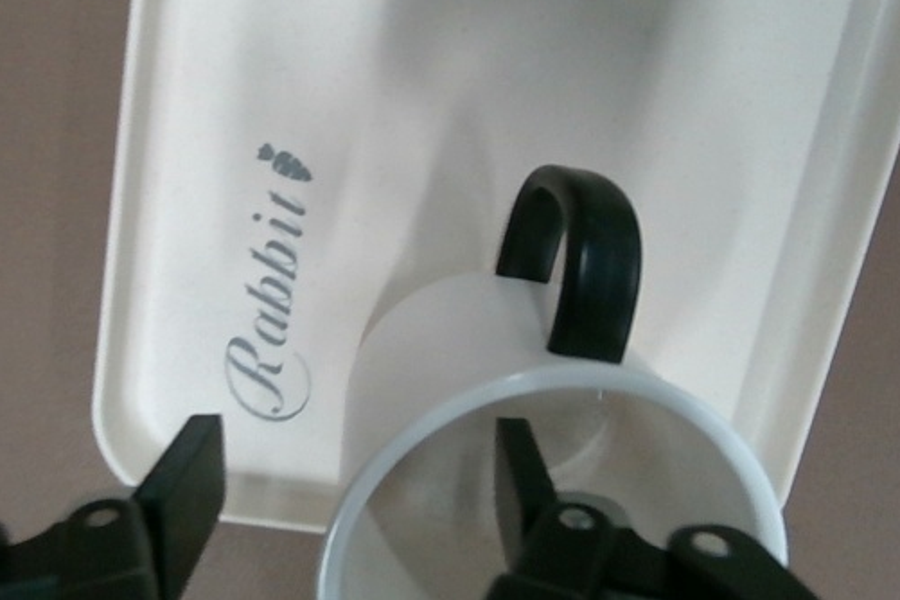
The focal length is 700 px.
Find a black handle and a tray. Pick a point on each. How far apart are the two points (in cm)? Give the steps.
Black handle: at (561, 200), depth ≈ 15.5 cm
Tray: at (397, 11), depth ≈ 19.8 cm
Difference in the image plane ≈ 6.5 cm
Depth difference = 19.8 - 15.5 = 4.3 cm
Distance = sqrt(difference in the image plane^2 + depth difference^2) = sqrt(6.5^2 + 4.3^2) = 7.8 cm
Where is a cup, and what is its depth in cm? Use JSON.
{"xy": [476, 349], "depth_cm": 14.7}
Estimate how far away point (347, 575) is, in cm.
14.5
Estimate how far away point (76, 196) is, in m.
0.21
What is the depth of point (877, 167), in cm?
20.9
